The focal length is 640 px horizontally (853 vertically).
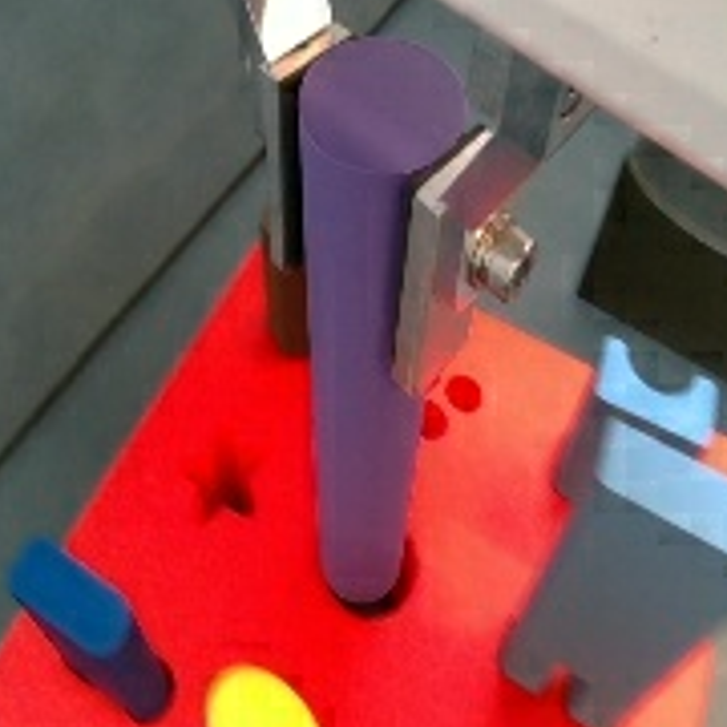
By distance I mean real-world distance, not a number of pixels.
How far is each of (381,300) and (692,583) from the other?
89mm

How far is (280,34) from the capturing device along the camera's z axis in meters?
0.129

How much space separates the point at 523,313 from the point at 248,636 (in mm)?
224

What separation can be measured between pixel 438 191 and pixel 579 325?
0.282 m

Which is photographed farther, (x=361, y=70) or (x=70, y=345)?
(x=70, y=345)

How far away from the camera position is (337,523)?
0.650 ft

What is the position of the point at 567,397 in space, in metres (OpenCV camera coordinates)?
(0.089, 0.012, 0.284)

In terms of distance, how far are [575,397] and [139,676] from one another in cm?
19.9

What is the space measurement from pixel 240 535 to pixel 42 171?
193 mm

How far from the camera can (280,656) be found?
0.221 meters

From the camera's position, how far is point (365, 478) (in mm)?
178

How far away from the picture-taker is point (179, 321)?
358mm

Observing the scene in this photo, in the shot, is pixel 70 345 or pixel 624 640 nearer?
pixel 624 640

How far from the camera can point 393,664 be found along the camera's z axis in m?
0.223

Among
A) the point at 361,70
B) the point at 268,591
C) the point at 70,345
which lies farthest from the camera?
the point at 70,345

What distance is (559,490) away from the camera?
0.259 m

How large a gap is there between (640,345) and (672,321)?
0.019m

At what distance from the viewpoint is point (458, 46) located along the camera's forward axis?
0.506 m

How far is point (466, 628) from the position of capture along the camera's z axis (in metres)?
0.231

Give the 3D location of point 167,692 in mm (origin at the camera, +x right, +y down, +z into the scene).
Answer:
(-68, 86, 210)

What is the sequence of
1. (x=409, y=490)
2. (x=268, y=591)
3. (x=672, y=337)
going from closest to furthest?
(x=409, y=490)
(x=268, y=591)
(x=672, y=337)

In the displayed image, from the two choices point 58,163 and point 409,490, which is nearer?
point 409,490

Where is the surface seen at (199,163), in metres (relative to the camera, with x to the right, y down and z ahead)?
(-0.101, -0.092, 0.391)
